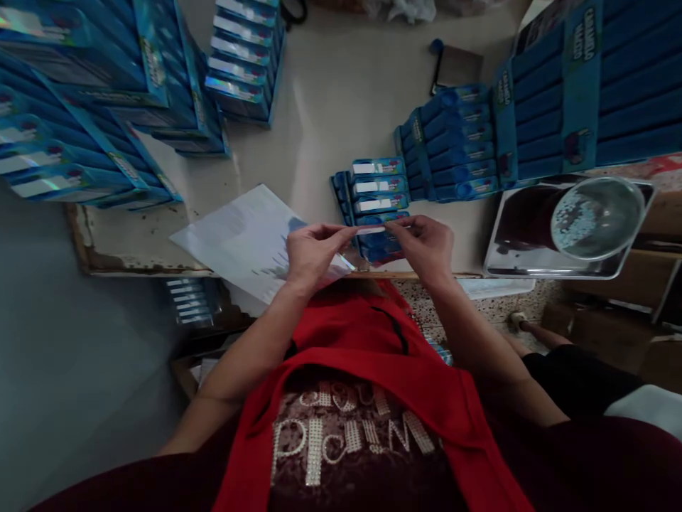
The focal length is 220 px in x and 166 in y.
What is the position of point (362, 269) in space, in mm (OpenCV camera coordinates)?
(60, 48, 594)

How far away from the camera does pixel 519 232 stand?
628mm

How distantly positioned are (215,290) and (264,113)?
2.472ft

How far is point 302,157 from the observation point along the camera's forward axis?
0.488 m

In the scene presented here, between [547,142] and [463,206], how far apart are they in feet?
1.094

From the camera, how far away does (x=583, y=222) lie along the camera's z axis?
2.033 feet

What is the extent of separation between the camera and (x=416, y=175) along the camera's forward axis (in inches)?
18.15

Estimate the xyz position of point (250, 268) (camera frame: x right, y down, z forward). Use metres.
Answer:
(-0.211, 0.039, 0.549)

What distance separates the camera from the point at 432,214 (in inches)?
25.41

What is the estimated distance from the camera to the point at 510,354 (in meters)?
0.281

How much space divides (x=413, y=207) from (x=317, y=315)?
1.610 feet

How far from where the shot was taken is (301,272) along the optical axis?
0.295 metres

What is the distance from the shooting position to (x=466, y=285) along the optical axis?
126.3cm

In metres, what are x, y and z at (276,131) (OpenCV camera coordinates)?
(-0.132, -0.344, 0.472)

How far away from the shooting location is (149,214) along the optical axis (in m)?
0.501
